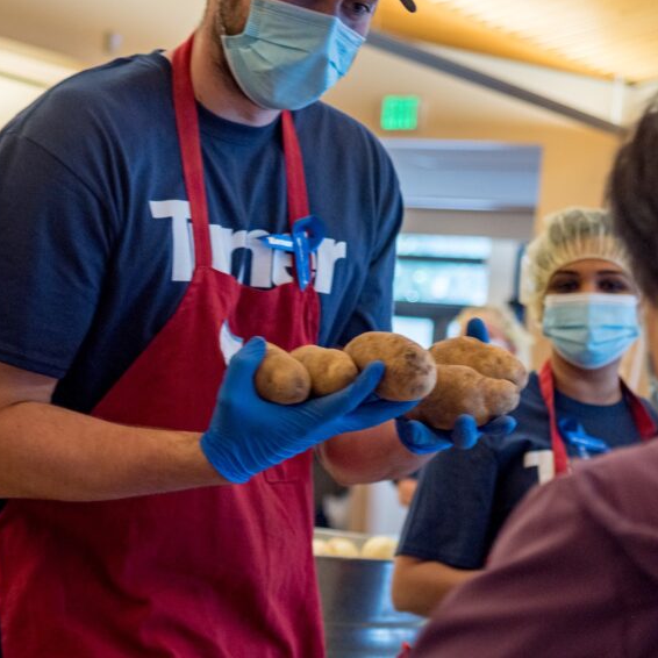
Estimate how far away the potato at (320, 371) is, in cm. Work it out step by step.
Endpoints: (306, 345), (331, 394)
Real size ≈ 5.7 cm
Size in pixels = √((331 - 306)² + (394 - 345)²) = 55 px
Focal length ≈ 1400 px
Depth = focal length · real size / size in pixels = 1400 · 5.7 / 55 = 145.1 cm
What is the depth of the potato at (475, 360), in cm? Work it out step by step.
Endpoints: (429, 348), (527, 375)
Real size ≈ 13.0 cm
Size in pixels = √((527 - 429)² + (375 - 348)²) = 102 px
Depth = focal length · real size / size in pixels = 1400 · 13.0 / 102 = 178.4 cm
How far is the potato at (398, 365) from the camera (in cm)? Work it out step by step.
Endpoints: (351, 359), (434, 359)
Real size ≈ 8.8 cm
Size in pixels = 434 - 351 = 83 px
Depth = focal length · real size / size in pixels = 1400 · 8.8 / 83 = 148.4 cm
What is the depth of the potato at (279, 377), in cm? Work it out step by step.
Endpoints: (256, 370), (311, 389)
Real size ≈ 5.8 cm
Size in pixels = √((311 - 256)² + (389 - 370)²) = 58 px
Depth = focal length · real size / size in pixels = 1400 · 5.8 / 58 = 140.0 cm
